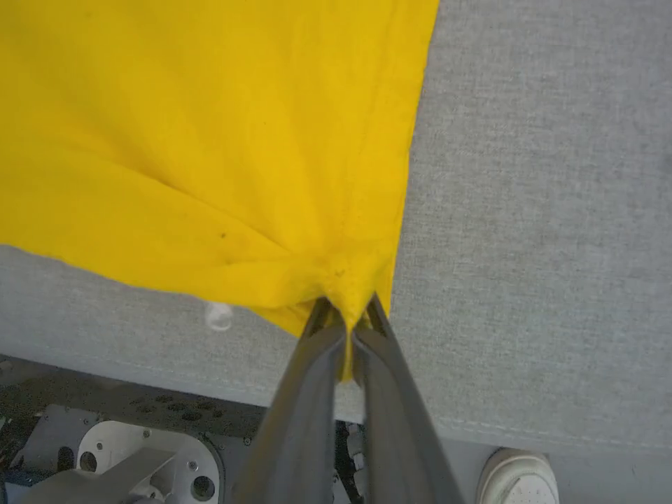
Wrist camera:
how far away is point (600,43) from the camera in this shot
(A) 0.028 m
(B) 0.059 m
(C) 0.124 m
(C) 0.124 m

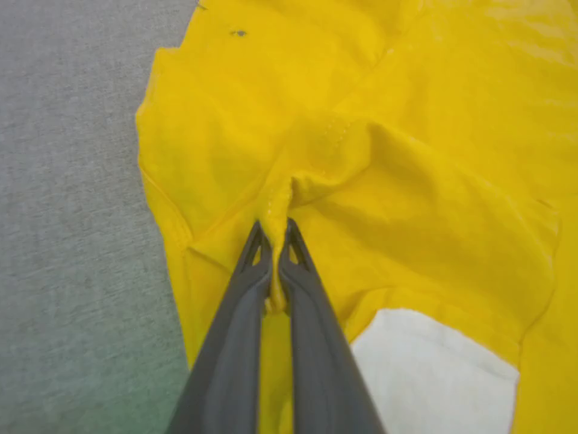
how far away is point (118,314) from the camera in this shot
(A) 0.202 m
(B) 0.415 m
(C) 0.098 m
(C) 0.098 m

